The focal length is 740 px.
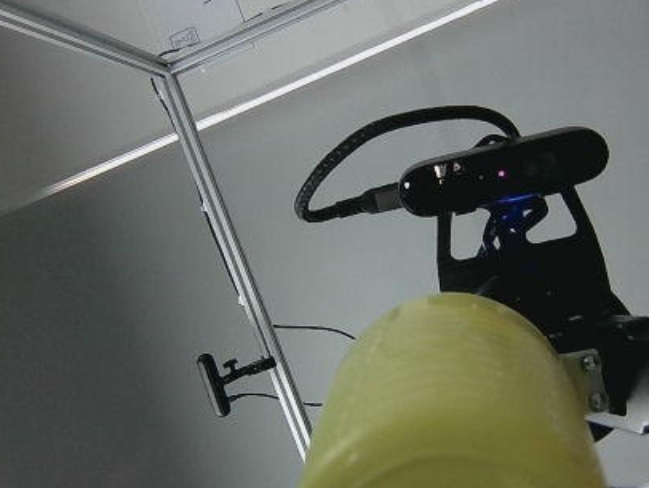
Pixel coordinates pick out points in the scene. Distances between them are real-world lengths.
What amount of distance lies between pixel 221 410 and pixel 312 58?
1615 millimetres

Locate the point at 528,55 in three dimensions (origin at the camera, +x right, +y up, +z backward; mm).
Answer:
(691, 642, -2487)

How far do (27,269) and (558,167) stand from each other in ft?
9.65

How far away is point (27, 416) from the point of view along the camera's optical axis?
299.9 centimetres

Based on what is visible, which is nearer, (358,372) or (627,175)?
(358,372)

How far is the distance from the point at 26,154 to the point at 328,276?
124.0 cm

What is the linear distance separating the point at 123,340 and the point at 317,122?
1.09 metres

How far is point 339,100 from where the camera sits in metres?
2.67

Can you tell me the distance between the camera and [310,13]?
138.2cm

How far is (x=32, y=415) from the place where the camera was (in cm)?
299.3

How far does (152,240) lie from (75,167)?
40.3 centimetres

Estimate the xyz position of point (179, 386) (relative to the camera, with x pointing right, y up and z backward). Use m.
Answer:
(-0.537, -0.532, -2.832)

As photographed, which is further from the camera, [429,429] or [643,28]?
[643,28]

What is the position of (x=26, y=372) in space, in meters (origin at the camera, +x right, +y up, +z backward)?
(-1.149, -0.497, -2.989)

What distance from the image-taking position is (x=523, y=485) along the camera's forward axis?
12.4 cm

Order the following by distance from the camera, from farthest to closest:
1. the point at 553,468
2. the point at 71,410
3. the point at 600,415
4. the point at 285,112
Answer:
the point at 71,410 → the point at 285,112 → the point at 600,415 → the point at 553,468

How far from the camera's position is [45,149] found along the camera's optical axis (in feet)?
9.54

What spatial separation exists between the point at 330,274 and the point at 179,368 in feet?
2.20

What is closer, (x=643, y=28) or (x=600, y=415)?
(x=600, y=415)

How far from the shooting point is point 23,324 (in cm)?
298.1

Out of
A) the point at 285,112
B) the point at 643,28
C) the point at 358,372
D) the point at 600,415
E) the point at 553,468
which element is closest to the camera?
the point at 553,468

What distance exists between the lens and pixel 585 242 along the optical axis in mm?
276

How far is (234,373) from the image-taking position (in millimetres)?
1429
